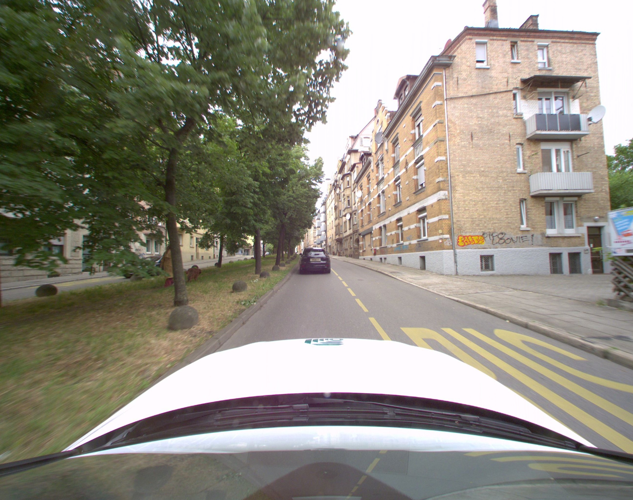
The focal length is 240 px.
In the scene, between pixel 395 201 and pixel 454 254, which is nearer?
pixel 454 254

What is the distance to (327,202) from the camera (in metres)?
69.7

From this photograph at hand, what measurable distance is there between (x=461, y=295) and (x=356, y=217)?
26900 mm

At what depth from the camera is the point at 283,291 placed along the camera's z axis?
29.0ft

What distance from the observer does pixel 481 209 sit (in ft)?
43.1

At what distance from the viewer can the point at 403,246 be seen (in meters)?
18.3

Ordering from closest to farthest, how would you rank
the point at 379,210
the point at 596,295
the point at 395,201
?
1. the point at 596,295
2. the point at 395,201
3. the point at 379,210

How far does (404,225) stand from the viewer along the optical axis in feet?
58.7

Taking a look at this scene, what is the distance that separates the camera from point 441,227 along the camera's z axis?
1311 cm

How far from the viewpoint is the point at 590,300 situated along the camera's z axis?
5.94 metres

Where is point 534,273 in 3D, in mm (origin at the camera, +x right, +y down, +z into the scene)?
(11839, 1333, 13114)

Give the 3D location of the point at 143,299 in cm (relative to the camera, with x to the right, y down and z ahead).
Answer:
(-506, 144, 675)

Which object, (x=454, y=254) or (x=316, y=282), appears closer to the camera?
(x=316, y=282)

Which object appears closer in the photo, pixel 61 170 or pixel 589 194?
pixel 61 170

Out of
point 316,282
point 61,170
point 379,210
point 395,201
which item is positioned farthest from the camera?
point 379,210

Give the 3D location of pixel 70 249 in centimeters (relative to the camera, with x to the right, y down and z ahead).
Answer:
(-1872, 6, 1773)

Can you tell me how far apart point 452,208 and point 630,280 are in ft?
27.1

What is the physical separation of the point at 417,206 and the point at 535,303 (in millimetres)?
10493

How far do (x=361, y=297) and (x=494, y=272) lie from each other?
982cm

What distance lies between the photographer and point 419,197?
607 inches

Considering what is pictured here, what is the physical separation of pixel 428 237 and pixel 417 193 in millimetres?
3157

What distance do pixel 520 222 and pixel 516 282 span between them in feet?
18.5

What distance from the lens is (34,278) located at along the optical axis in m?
15.3
